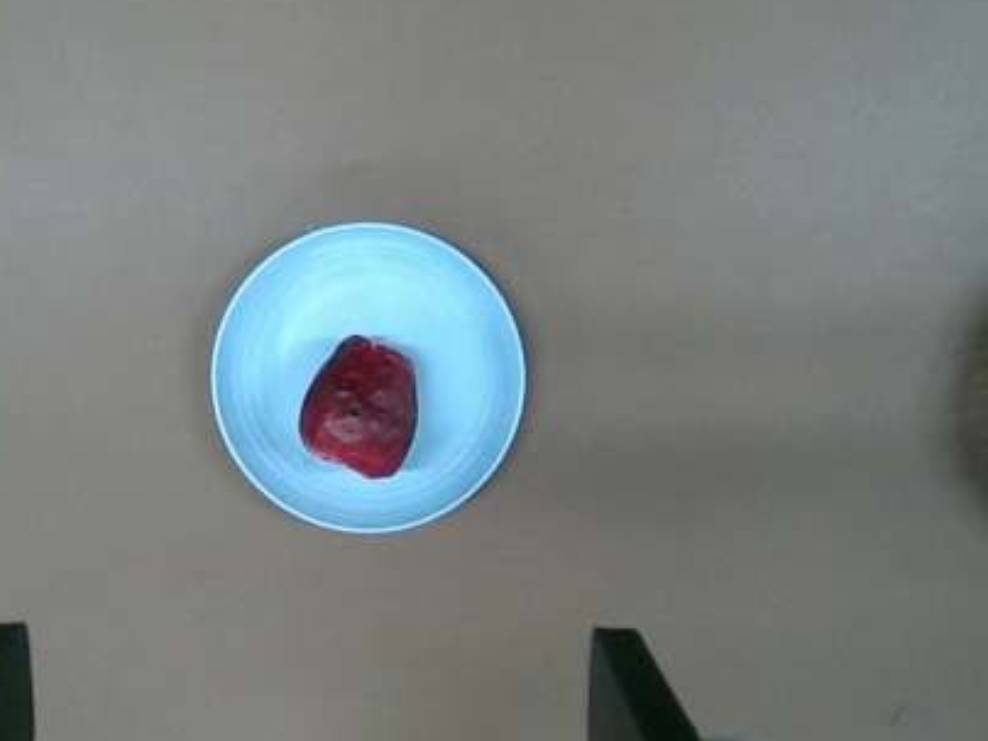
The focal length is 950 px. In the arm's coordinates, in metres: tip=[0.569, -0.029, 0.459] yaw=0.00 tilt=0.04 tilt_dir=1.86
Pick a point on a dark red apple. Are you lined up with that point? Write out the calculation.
Dark red apple: pixel (363, 404)
Going straight down, the gripper lands at: (360, 399)
Error right in the picture ≈ 0.002 m
Error up in the picture ≈ -0.003 m
Picture right, in the arm's axes = (cos(yaw), sin(yaw)) = (cos(0.00), sin(0.00)) = (1.000, 0.000)
Picture up, in the arm's axes = (-sin(yaw), cos(yaw)) = (0.000, 1.000)
Move = error right × picture right + error up × picture up = 0.002 × (1.000, 0.000) + (-0.003) × (0.000, 1.000) = (0.002, -0.003) m
Target = tip + move = (0.569, -0.029) + (0.002, -0.003) = (0.571, -0.032) m
Distance to move = √(0.002² + (-0.003)²) = 0.004 m
Lined up (within 0.02 m)? 0.004 < 0.02, so yes
